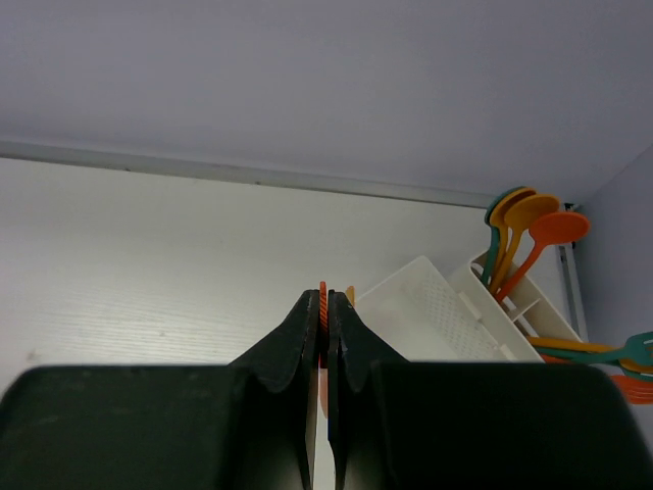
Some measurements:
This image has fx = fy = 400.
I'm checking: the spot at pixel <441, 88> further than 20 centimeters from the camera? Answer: Yep
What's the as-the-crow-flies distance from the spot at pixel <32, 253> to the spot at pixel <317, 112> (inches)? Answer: 15.5 inches
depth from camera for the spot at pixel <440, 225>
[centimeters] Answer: 53.7 centimeters
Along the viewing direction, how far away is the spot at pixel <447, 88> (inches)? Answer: 16.6 inches
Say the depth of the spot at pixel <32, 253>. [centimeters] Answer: 49.5 centimeters
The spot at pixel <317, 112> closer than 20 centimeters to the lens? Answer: Nope
